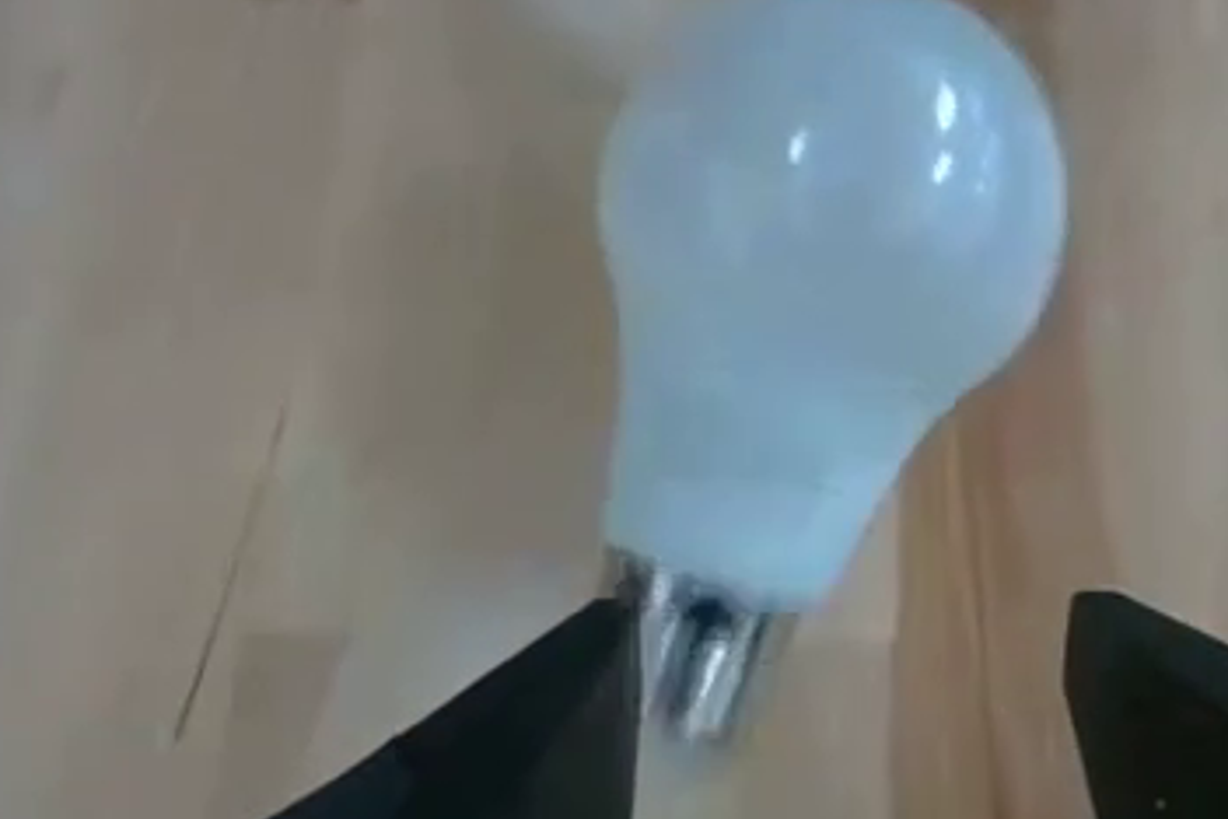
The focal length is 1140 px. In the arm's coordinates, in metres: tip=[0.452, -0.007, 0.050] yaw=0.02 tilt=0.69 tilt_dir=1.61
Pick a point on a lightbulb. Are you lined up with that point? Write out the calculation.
Lightbulb: at (830, 166)
Going straight down, the gripper lands at: (860, 703)
Error right in the picture ≈ -0.005 m
Error up in the picture ≈ 0.051 m
Picture right, in the arm's axes = (cos(yaw), sin(yaw)) = (cos(0.02), sin(0.02)) = (1.000, 0.020)
Picture up, in the arm's axes = (-sin(yaw), cos(yaw)) = (-0.020, 1.000)
Move = error right × picture right + error up × picture up = -0.005 × (1.000, 0.020) + 0.051 × (-0.020, 1.000) = (-0.006, 0.051) m
Target = tip + move = (0.452, -0.007) + (-0.006, 0.051) = (0.446, 0.044) m
Distance to move = √((-0.006)² + 0.051²) = 0.051 m
Lined up (within 0.02 m)? 0.051 ≥ 0.02, so no
